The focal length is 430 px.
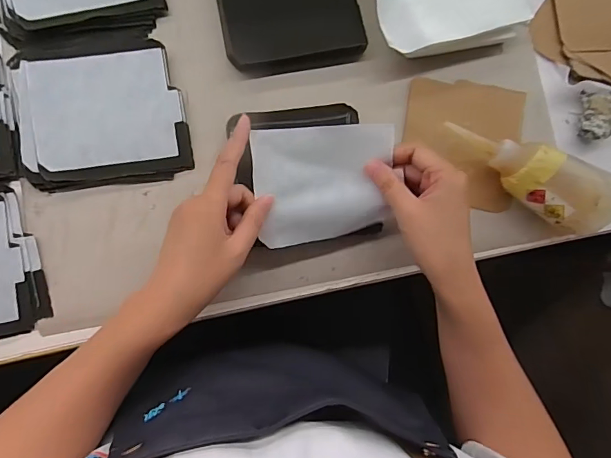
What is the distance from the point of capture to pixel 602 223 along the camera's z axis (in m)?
0.423

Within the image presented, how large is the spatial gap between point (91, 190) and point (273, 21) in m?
0.244

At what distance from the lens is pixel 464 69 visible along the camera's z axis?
0.475m

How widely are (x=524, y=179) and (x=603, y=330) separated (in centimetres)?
29.7

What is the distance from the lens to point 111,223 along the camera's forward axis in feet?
1.295

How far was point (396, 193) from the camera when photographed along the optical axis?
1.207 ft

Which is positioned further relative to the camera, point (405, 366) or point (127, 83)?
point (405, 366)

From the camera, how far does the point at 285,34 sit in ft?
1.426

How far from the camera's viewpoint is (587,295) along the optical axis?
1.993 feet

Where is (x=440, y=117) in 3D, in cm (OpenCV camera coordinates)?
(13.8, -11.5, 45.4)

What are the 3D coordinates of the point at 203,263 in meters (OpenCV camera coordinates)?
(-0.079, 0.027, 0.326)

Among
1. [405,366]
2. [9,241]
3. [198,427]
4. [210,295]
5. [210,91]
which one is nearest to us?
[198,427]

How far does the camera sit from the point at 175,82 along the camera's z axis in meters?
0.413

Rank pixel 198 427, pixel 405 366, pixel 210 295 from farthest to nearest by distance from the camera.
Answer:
pixel 405 366 → pixel 210 295 → pixel 198 427

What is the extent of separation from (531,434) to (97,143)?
1.503ft

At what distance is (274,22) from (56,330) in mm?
361

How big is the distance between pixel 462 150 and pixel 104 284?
1.216ft

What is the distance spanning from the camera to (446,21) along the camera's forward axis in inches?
17.15

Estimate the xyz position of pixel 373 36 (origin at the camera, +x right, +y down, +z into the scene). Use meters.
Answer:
(0.069, -0.198, 0.449)

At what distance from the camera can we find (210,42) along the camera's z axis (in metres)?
0.430

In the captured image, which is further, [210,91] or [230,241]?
[210,91]

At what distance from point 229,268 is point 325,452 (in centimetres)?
14.5

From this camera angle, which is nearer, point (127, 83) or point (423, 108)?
point (127, 83)
